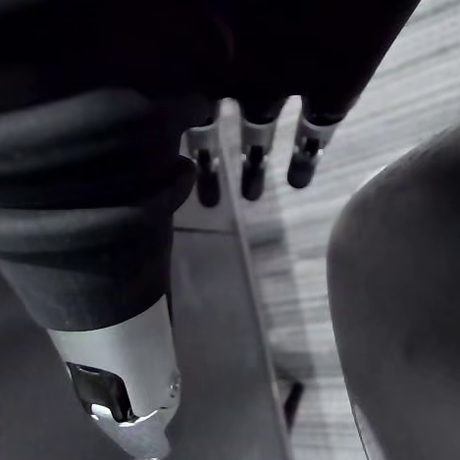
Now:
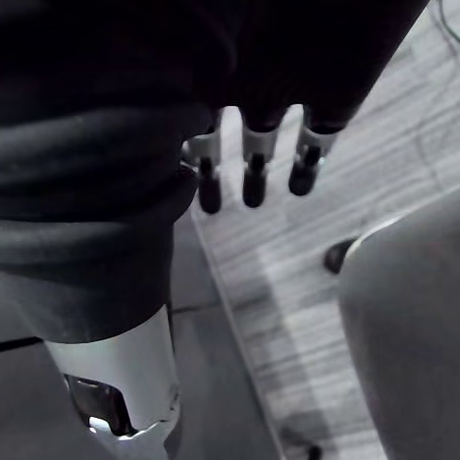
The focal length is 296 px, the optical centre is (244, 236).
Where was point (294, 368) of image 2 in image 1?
[294, 311]
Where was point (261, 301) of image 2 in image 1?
[274, 243]
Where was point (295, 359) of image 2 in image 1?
[296, 303]
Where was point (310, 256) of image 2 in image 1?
[331, 205]
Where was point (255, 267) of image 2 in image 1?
[273, 208]
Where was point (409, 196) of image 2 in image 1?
hidden
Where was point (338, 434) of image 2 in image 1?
[322, 376]
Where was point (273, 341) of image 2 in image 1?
[279, 283]
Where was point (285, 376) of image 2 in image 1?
[286, 317]
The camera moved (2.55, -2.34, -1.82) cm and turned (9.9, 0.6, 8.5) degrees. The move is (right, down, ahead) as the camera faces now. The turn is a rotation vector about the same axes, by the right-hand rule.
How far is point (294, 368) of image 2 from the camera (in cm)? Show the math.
Match in image 1: (294, 311)
Lens distortion: small
Corrected for the turn = (294, 311) rotated by (-9.9, -0.6, -8.5) degrees = (309, 359)
Disparity in x = 309 - 294 = 15 px
Pixels from centre = 309 - 244 = 65 px
Depth = (focal length * move right - pixels from centre * move ahead) / disparity = (296 * 2.55 - 65 * (-1.82)) / 15 = (754.8 - (-118.3)) / 15 = 873.1 / 15 = 58.2 cm
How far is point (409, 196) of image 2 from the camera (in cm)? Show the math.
Match in image 1: hidden, so can't triangulate
Depth: about 51.1 cm
